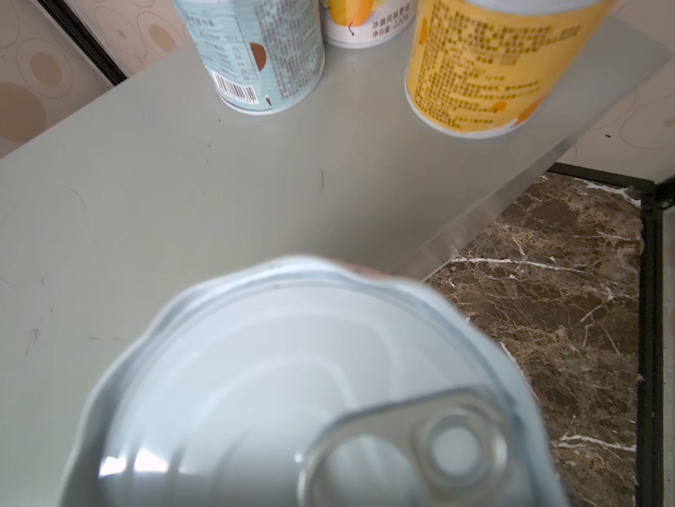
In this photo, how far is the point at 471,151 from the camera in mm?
153

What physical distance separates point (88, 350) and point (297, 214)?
12.5 cm

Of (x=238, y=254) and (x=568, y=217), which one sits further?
(x=568, y=217)

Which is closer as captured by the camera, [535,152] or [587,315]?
[535,152]

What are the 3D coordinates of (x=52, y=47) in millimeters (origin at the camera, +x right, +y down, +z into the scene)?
(-619, -419, 564)

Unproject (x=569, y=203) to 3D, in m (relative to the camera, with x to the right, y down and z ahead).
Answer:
(0.397, -0.082, 0.518)

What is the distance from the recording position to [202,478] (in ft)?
0.317

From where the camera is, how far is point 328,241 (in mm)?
145

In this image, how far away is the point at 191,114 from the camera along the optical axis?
0.176 meters

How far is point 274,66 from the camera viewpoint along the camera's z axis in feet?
0.480

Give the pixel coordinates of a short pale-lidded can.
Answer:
(298, 378)

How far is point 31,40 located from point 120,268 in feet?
2.493

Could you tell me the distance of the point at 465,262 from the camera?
496 mm

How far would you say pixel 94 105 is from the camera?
0.601ft

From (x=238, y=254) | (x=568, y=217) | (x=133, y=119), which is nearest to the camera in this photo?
(x=238, y=254)

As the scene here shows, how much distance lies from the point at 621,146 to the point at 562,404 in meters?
0.401

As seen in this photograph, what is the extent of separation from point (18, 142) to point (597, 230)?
112.0 cm

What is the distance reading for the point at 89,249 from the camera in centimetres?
15.2
